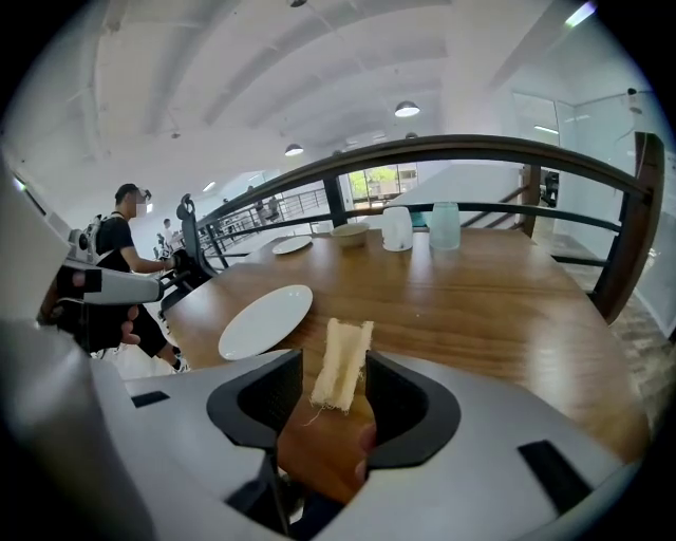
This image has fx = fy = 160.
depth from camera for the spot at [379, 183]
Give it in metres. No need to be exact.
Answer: 4.43
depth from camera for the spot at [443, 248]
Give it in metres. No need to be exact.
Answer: 0.33
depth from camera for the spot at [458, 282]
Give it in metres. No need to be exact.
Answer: 0.22
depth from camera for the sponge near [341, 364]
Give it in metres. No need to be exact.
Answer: 0.16
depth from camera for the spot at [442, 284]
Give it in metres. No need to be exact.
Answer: 0.23
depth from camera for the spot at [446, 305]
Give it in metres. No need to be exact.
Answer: 0.19
